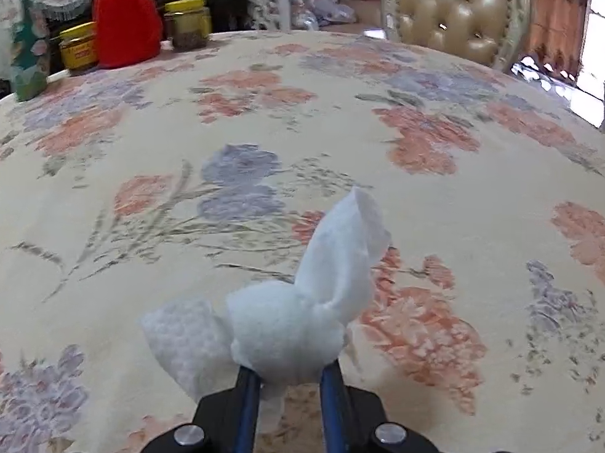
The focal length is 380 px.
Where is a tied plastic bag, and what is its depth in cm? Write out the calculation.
Pixel: (286, 330)
Endpoints: (182, 388), (371, 273)
Apparent size = sqrt((371 - 182)**2 + (388 - 273)**2) = 221 px
Real size ~ 6.8 cm
Distance from the camera = focal length * real size / apparent size = 380 * 6.8 / 221 = 11.7 cm
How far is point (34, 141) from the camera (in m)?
0.392
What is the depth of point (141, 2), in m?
0.562
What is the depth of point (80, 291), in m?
0.198
